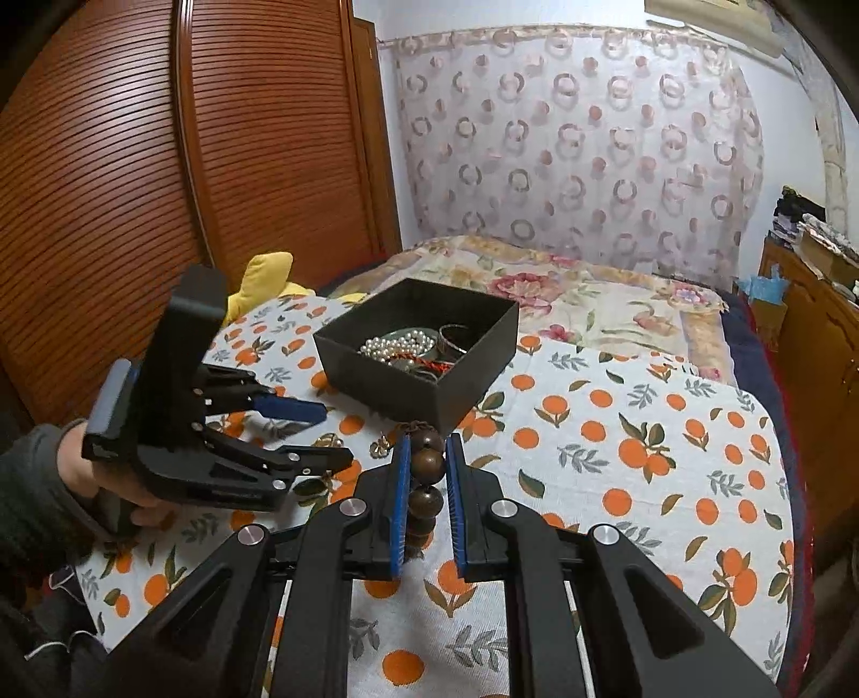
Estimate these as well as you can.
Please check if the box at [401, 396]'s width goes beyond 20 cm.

No.

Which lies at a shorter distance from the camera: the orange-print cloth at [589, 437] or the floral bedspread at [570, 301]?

That would be the orange-print cloth.

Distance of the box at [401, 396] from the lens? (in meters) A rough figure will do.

The depth is 0.23 m.

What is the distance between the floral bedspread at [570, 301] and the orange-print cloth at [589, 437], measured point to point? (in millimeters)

Looks like 860 mm.

